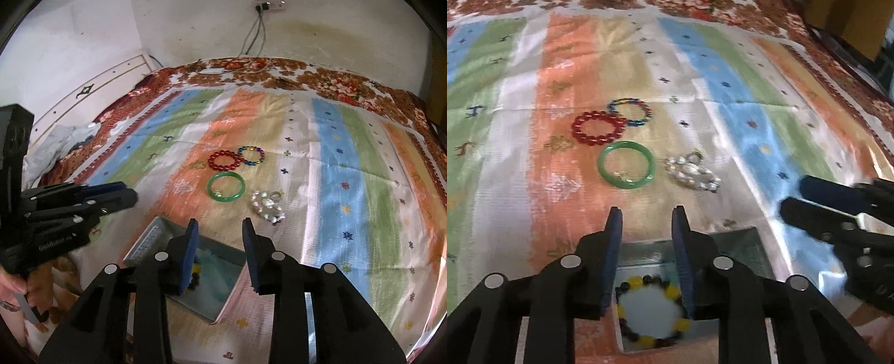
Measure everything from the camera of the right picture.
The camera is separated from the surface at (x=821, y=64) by 83.0 centimetres.
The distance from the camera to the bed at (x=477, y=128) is 28.5 centimetres.
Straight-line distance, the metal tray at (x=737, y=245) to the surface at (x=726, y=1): 102.7 centimetres.
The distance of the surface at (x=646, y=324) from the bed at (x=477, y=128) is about 33.9 centimetres.
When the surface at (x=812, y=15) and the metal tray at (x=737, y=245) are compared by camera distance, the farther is the surface at (x=812, y=15).
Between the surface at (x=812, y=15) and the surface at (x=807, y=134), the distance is 89.8 centimetres.
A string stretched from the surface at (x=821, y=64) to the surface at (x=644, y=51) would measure 78.2 centimetres.
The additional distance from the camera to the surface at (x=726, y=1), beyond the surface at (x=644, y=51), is 34.4 centimetres.
